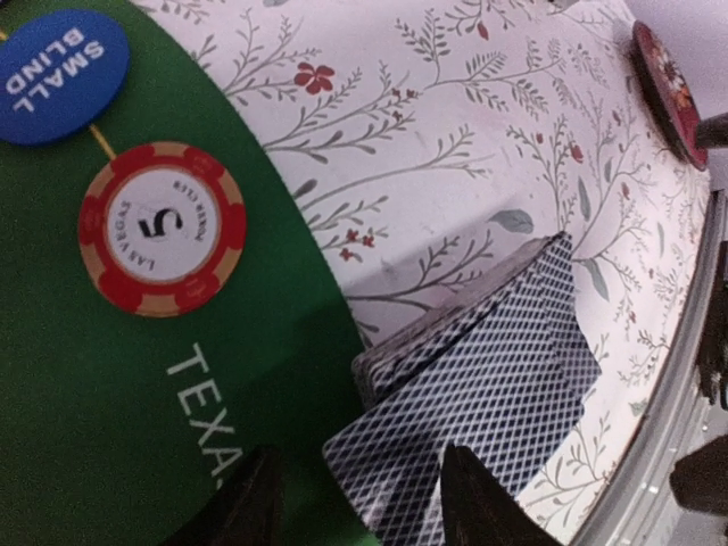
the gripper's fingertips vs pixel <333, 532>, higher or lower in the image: Higher
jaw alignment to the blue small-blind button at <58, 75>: Left 8.5 cm and up 10.3 cm
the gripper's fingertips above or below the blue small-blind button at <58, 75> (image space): Below
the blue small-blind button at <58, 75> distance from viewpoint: 7.6 cm
